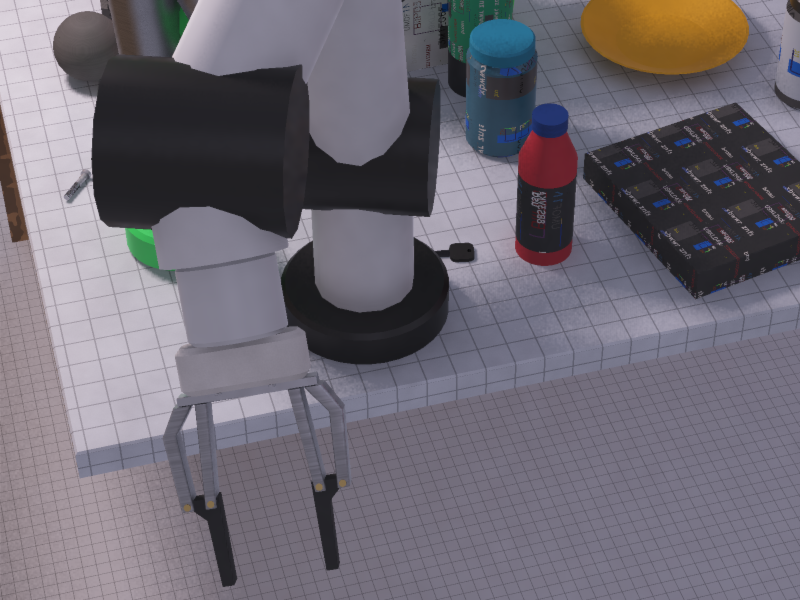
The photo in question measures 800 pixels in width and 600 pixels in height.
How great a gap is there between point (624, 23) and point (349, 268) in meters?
0.526

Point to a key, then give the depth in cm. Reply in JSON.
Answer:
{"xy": [459, 252], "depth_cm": 168.6}

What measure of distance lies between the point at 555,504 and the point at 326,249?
35.51 inches

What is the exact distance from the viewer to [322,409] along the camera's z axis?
1563 millimetres

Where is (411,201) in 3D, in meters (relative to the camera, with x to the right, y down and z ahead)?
(0.009, -0.075, 1.487)

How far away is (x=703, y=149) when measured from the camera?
5.725 feet

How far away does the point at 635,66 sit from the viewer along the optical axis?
6.115ft

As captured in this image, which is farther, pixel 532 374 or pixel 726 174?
pixel 726 174

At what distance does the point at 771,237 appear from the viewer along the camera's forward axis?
5.432ft

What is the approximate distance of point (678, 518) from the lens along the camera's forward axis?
2355 millimetres

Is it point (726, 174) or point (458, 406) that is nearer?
point (726, 174)

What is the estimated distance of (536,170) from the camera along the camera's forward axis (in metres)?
1.610

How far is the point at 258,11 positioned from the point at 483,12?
63.3 centimetres

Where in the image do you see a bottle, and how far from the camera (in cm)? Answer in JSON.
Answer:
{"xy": [546, 189], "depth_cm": 161.9}

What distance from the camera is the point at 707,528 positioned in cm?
234.3

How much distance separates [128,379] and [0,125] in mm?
1114

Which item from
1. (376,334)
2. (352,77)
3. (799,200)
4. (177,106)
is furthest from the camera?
(799,200)

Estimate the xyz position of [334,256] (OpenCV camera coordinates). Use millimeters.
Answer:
(-52, -35, 1553)

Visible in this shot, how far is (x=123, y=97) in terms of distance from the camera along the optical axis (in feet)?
3.814
